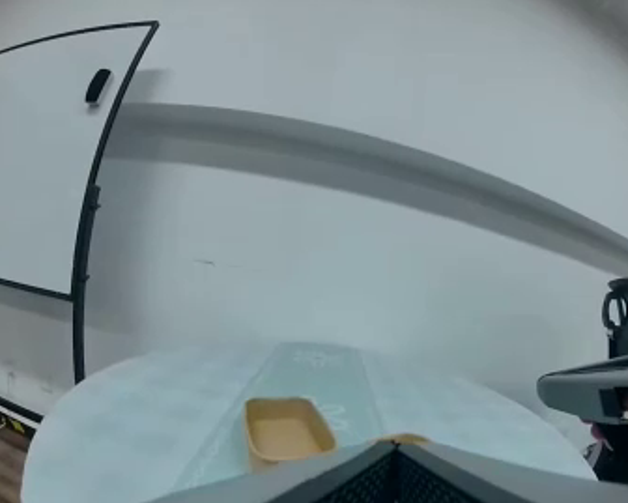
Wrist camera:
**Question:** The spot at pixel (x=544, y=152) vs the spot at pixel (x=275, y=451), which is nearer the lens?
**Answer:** The spot at pixel (x=275, y=451)

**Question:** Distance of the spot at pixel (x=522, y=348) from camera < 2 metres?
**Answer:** Yes

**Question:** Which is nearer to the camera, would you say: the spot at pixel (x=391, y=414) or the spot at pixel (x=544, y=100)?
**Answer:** The spot at pixel (x=391, y=414)

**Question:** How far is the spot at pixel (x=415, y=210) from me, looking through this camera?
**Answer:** 1.067 metres

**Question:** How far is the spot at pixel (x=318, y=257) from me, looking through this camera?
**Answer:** 1.065 metres

